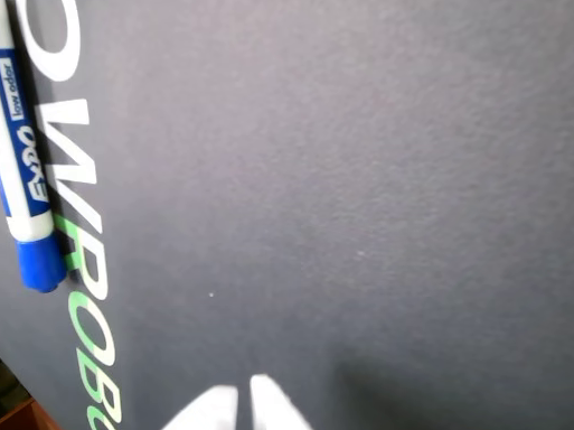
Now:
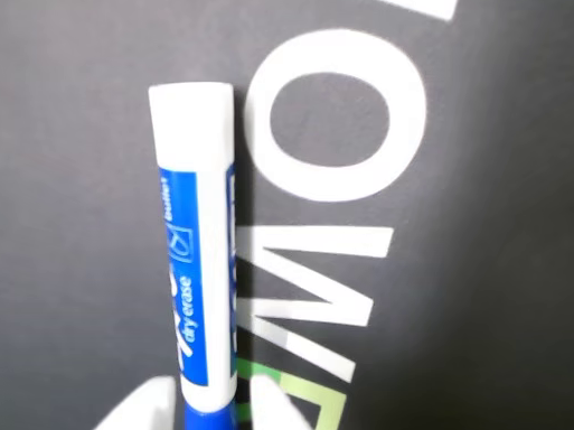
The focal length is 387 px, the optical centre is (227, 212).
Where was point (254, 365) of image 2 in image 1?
[65, 221]
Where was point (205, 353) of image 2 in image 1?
[4, 189]
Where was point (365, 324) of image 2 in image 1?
[95, 181]
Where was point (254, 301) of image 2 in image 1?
[54, 167]
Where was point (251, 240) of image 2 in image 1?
[41, 116]
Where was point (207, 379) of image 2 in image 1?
[10, 210]
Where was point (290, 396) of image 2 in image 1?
[84, 248]
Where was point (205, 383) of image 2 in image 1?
[9, 214]
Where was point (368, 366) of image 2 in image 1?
[106, 219]
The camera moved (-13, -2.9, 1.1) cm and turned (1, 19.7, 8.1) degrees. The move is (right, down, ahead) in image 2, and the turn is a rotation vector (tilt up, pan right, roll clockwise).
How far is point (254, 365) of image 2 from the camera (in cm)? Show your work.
Match in image 1: (65, 221)
Lens distortion: small
With the camera's turn undone = (65, 221) rotated by (-1, -19.7, -8.1) degrees = (-122, 270)
Disparity in x = -122 − 254 = -376 px
Pixels from centre = -122 − 227 = -349 px
Depth = (focal length × move right − pixels from centre × move ahead) ÷ disparity = (387 × (-13) − (-349) × 1.1) ÷ (-376) = (-5031 − (-383.9)) ÷ (-376) = -4647.1 ÷ (-376) = 12.4 cm
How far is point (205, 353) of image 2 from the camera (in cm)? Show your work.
Match in image 1: (4, 189)
Lens distortion: small
With the camera's turn undone = (4, 189) rotated by (-1, -19.7, -8.1) degrees = (-229, 243)
Disparity in x = -229 − 205 = -434 px
Pixels from centre = -229 − 227 = -456 px
Depth = (focal length × move right − pixels from centre × move ahead) ÷ disparity = (387 × (-13) − (-456) × 1.1) ÷ (-434) = (-5031 − (-501.6)) ÷ (-434) = -4529.4 ÷ (-434) = 10.4 cm
